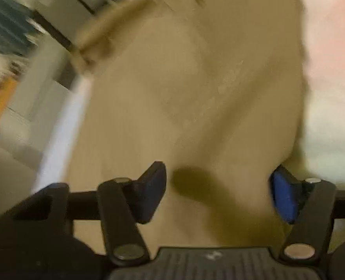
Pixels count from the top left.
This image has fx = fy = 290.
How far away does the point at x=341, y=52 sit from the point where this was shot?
17 centimeters.

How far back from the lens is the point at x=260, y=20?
23 centimeters.

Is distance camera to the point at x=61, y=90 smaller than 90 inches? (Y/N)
Y.

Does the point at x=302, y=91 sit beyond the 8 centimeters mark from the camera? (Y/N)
Y.

